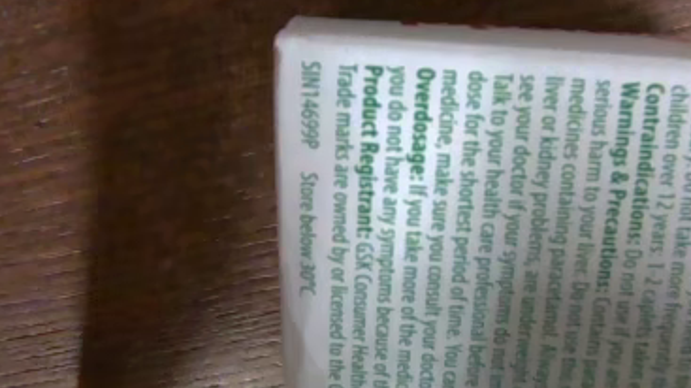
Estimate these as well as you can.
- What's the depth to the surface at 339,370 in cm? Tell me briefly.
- I'd estimate 6.3 cm.
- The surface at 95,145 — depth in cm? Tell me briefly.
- 9.0 cm or so.
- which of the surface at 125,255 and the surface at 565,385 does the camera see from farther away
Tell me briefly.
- The surface at 125,255, I'd say.
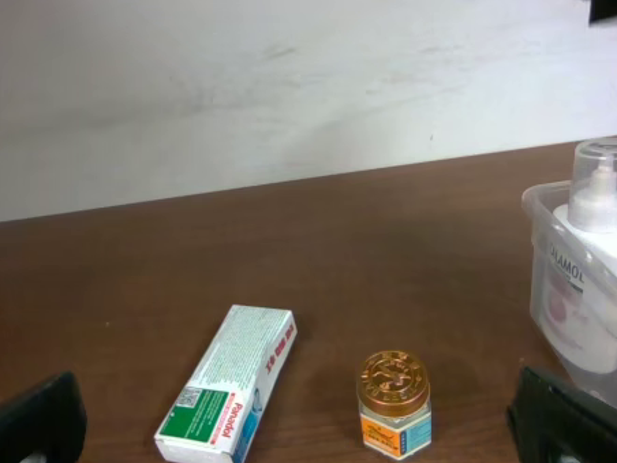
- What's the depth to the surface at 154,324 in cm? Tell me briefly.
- I'd estimate 39.3 cm.
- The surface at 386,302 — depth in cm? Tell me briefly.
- 37.3 cm or so.
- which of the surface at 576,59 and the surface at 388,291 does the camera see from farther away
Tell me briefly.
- The surface at 576,59, I'd say.
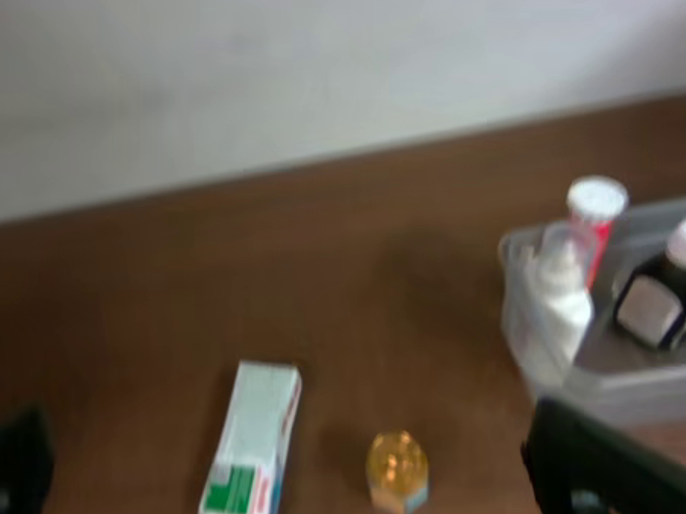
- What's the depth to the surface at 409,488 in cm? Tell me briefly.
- I'd estimate 32.6 cm.
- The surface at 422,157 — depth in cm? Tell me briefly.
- 62.8 cm or so.
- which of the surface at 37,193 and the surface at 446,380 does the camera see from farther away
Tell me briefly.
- The surface at 37,193, I'd say.
